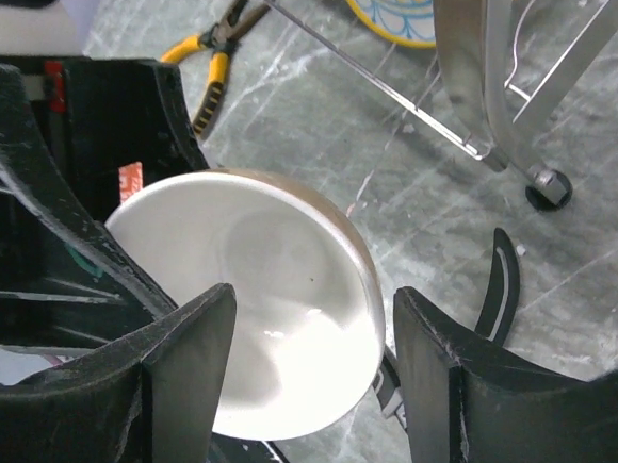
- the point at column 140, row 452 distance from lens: 0.08 meters
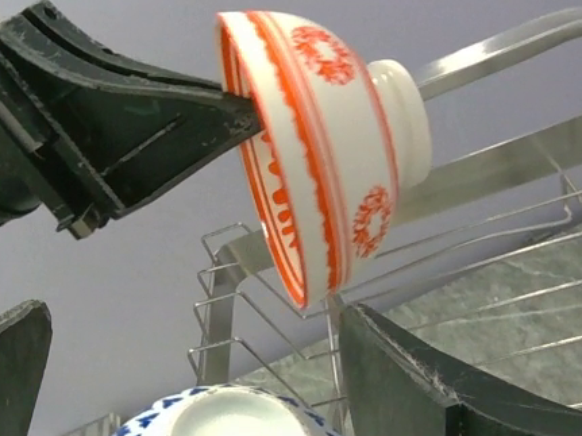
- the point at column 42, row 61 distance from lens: 0.24 meters
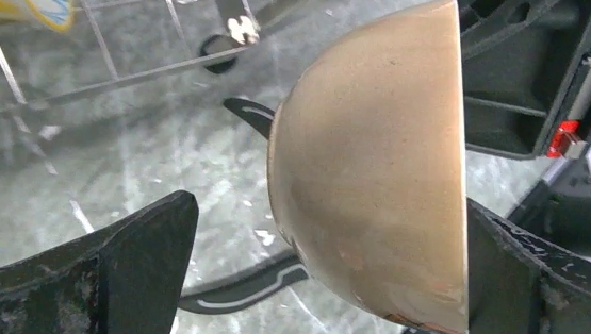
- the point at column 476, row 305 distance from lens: 0.11 meters
